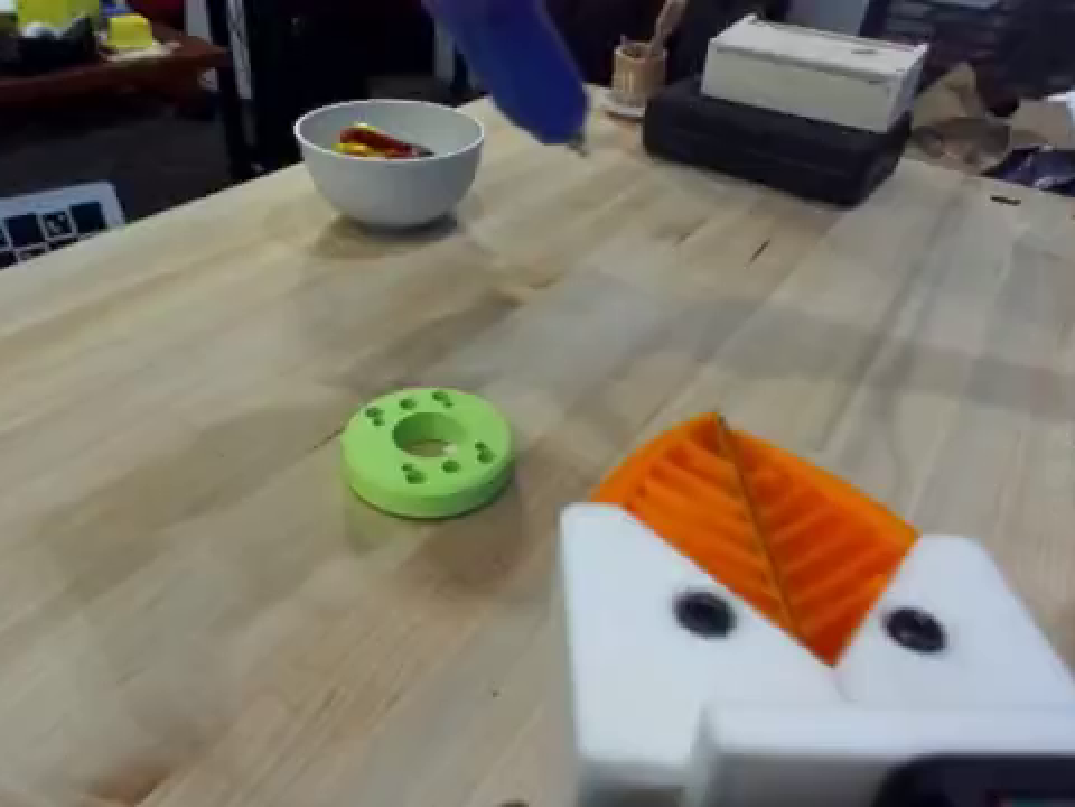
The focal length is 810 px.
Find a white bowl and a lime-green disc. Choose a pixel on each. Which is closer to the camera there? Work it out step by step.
White bowl: pixel (386, 191), depth ≈ 61.3 cm
Lime-green disc: pixel (426, 440), depth ≈ 44.2 cm
Compare the depths: 44.2 < 61.3
Closer to the camera: lime-green disc
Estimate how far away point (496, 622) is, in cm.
35.6
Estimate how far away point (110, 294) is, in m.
0.562
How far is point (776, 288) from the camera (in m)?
0.626
